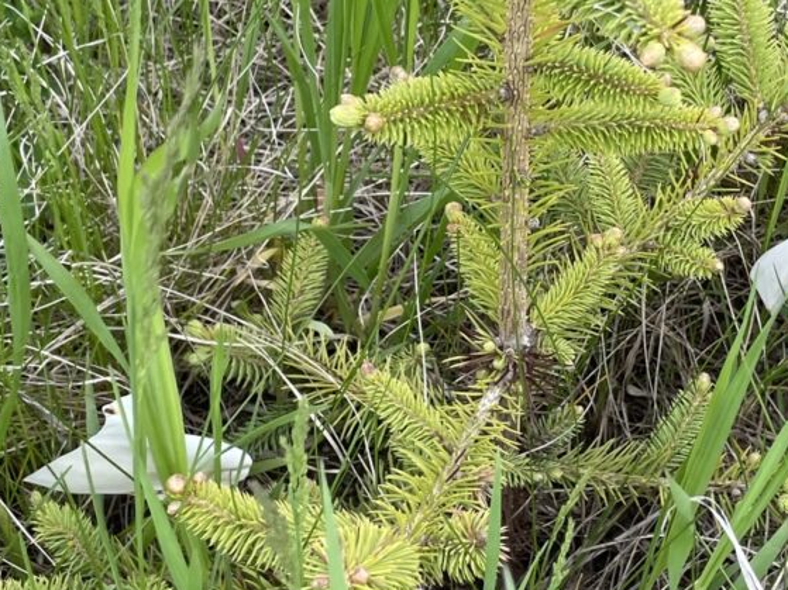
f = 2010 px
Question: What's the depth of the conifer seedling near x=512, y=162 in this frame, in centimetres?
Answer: 68.9 centimetres

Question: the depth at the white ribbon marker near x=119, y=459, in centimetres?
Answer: 71.2 centimetres

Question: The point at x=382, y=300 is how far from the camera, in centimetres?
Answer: 81.6 centimetres

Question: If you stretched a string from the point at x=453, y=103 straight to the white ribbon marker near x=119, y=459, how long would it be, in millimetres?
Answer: 177 millimetres

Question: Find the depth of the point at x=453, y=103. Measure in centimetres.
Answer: 67.3 centimetres

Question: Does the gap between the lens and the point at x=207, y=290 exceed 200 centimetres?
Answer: nope

